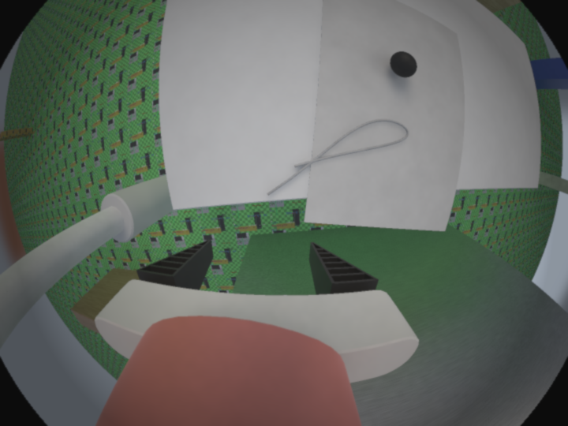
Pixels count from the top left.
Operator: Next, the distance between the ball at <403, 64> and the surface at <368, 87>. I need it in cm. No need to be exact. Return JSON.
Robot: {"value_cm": 6}
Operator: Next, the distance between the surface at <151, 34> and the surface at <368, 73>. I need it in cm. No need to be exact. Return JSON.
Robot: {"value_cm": 121}
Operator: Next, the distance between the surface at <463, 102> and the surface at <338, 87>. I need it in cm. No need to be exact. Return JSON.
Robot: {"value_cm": 25}
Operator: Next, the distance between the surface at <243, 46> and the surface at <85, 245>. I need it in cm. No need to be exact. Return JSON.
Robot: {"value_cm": 34}
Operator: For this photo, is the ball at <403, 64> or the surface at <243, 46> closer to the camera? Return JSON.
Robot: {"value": "ball at <403, 64>"}
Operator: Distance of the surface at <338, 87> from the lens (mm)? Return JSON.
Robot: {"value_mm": 216}
